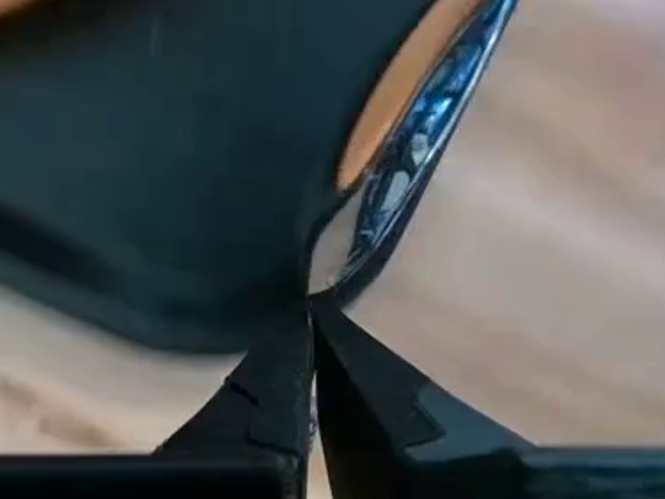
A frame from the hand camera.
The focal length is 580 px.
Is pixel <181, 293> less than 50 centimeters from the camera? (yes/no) yes
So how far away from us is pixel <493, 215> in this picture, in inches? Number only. 8.4
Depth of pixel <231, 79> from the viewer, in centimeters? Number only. 19.4
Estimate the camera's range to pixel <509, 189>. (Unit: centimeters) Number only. 21.3
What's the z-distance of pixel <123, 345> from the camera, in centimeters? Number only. 20.6
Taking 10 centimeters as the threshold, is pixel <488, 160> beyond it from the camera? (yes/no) yes
